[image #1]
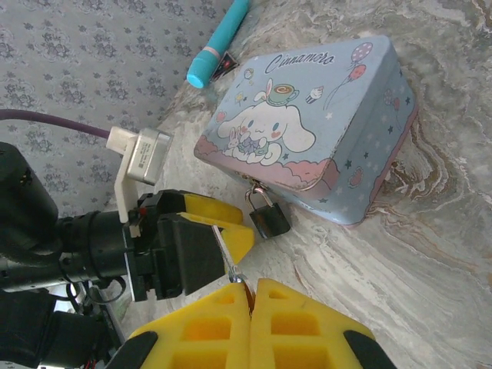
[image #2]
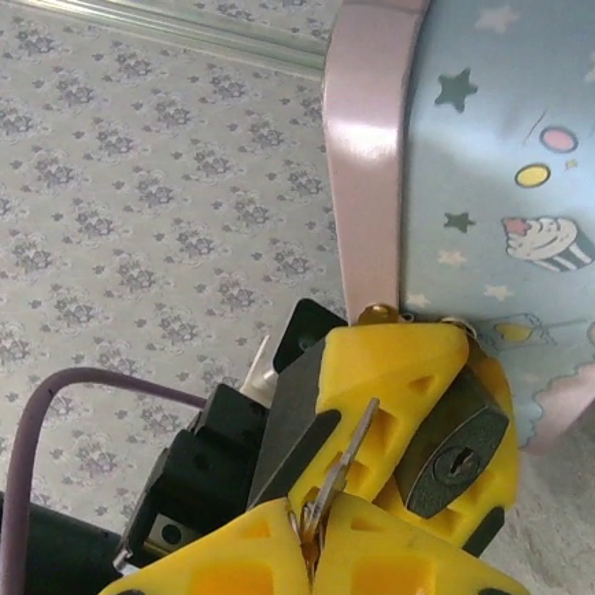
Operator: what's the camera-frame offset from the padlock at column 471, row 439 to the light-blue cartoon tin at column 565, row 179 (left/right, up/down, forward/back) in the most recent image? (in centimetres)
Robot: 0.9 to the right, 5.1 up, 2.5 back
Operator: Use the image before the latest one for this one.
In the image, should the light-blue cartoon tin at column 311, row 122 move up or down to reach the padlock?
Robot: down
